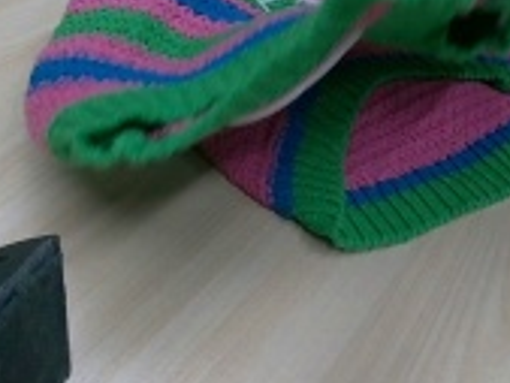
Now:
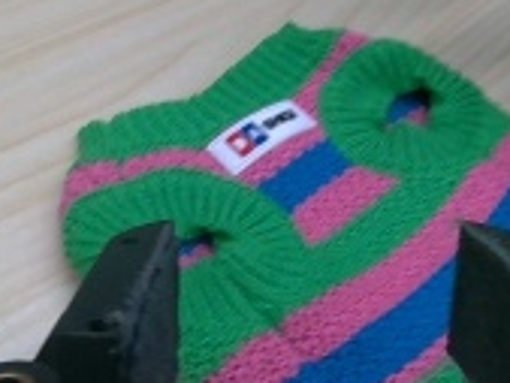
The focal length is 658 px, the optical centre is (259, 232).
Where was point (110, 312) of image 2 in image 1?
on the gripper
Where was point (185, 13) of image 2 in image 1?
out of view
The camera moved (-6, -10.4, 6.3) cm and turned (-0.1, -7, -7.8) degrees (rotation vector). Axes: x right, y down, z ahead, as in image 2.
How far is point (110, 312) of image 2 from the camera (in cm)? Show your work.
Same point in image 1: it moves with the camera, so can't triangulate
Depth by eye: about 7.5 cm
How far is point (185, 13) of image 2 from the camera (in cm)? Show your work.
Same point in image 1: out of view, so can't triangulate
Depth by eye: about 26.6 cm
